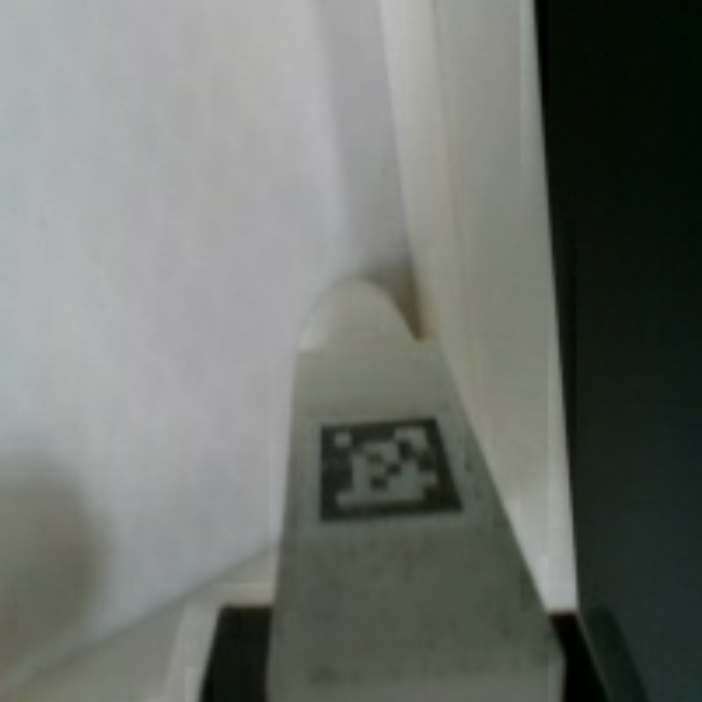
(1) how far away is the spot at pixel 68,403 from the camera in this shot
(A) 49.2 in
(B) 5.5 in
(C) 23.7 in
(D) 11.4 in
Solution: B
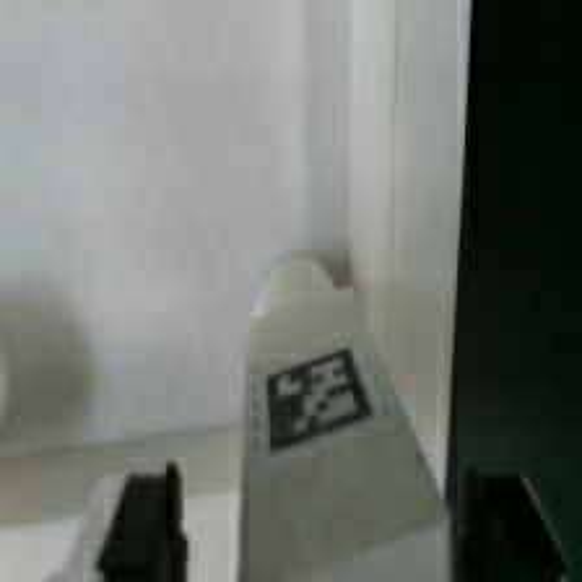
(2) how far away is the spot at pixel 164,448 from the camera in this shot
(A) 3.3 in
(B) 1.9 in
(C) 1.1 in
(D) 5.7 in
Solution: D
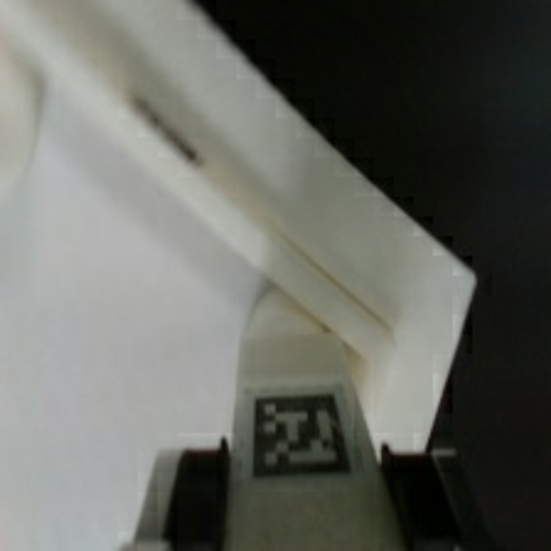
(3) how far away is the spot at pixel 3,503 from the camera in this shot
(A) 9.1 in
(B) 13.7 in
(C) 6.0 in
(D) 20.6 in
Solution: C
